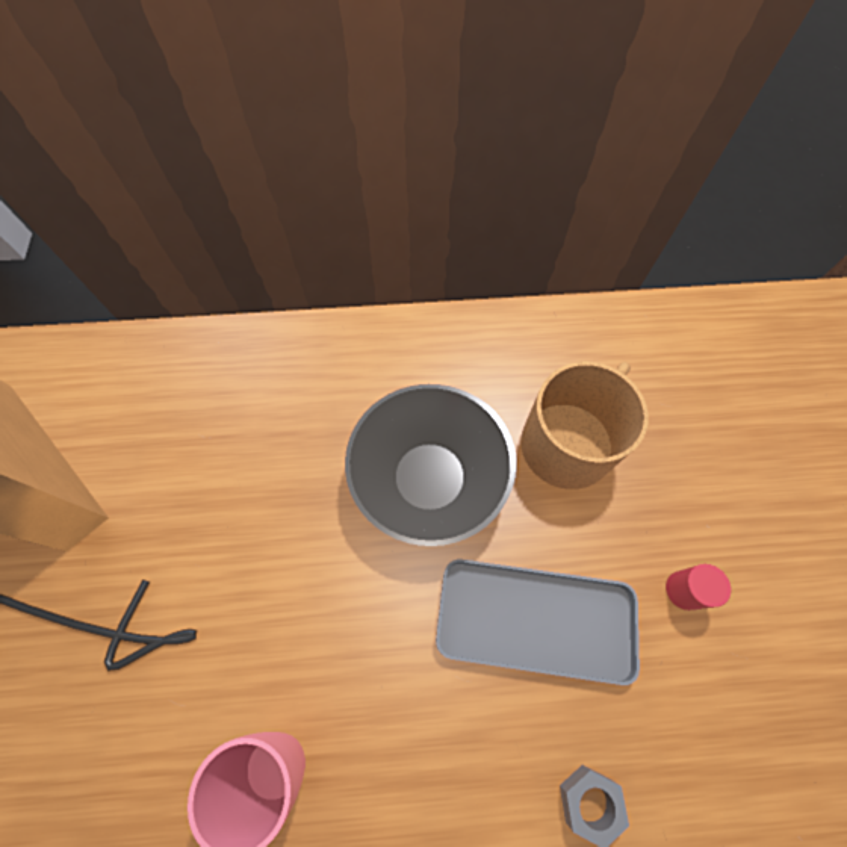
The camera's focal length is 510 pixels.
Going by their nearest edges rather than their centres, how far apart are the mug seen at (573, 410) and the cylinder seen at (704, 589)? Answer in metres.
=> 0.094
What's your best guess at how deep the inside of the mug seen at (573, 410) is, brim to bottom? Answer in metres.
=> 0.075
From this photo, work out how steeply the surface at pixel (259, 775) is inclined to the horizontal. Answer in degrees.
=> 0
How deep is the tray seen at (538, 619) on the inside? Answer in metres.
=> 0.012
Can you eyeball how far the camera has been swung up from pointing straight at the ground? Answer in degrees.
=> 23
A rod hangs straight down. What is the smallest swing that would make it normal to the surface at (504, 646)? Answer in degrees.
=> 0
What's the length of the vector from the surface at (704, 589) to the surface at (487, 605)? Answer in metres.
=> 0.164
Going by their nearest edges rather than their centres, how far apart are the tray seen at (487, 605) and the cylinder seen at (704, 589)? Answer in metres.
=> 0.030
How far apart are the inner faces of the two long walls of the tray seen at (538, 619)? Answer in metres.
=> 0.071
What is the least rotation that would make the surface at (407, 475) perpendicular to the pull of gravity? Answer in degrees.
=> 0
